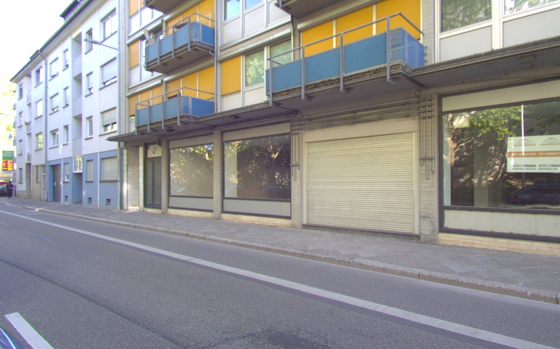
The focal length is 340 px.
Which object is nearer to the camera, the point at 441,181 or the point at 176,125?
the point at 441,181

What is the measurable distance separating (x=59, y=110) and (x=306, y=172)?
81.5 feet

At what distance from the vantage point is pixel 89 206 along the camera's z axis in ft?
73.2

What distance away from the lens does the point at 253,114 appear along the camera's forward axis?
11.0m

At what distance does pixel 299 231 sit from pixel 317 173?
69.2 inches

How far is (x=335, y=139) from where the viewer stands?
9.70 m

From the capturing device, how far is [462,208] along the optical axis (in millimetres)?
7444

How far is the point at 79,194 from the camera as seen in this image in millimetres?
25167

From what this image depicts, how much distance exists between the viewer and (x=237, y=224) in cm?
1205

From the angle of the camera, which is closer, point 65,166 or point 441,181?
point 441,181

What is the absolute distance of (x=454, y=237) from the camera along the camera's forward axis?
7522 millimetres

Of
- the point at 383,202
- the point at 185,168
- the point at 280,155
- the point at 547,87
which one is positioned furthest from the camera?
the point at 280,155

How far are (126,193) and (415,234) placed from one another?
15.6m

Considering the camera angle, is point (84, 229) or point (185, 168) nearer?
point (84, 229)

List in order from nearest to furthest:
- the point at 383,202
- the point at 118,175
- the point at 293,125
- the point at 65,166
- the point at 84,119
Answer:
the point at 383,202, the point at 293,125, the point at 118,175, the point at 84,119, the point at 65,166

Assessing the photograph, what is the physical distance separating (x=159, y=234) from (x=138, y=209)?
25.2 ft

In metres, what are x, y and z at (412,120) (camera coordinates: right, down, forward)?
(3.20, -1.26, 8.21)

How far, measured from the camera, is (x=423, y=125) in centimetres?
795

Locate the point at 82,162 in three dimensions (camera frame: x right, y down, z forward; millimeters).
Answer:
(-13311, -767, 23229)

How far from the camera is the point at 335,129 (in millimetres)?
9692

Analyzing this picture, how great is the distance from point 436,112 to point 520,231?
294 centimetres

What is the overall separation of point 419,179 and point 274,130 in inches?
198

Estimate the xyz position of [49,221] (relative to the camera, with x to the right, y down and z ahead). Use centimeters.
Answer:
(-1042, 208, 1564)
